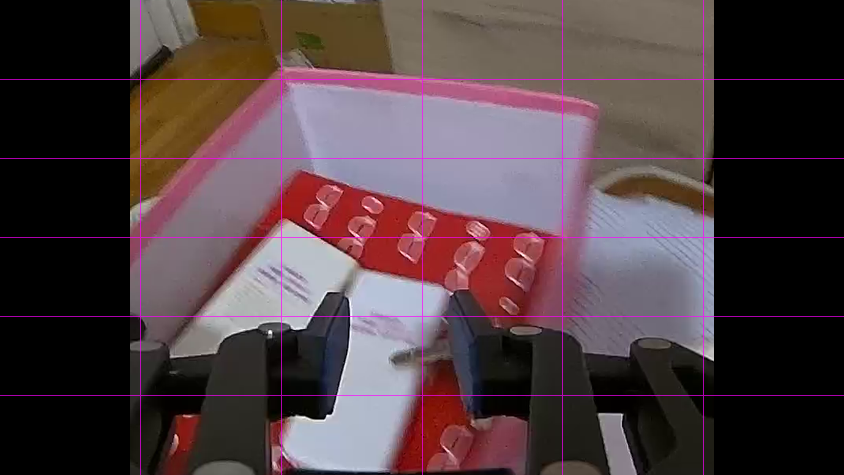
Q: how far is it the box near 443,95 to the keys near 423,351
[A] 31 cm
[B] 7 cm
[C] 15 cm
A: [C]
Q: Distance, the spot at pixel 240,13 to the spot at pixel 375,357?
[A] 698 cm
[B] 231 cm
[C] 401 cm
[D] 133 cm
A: [D]
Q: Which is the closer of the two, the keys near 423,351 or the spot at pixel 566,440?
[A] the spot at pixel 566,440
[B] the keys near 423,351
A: [A]
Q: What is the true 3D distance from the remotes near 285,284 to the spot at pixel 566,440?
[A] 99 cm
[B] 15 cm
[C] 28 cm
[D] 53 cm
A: [C]
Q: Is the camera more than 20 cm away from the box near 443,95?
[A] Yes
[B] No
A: [A]
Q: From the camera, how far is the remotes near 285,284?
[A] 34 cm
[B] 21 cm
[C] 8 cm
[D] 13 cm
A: [A]
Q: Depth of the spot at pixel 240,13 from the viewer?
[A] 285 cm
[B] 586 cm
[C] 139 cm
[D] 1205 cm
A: [C]
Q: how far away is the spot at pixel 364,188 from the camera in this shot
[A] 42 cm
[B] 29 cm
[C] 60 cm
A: [A]
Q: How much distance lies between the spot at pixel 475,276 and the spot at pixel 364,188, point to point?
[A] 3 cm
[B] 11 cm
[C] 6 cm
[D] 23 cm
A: [B]
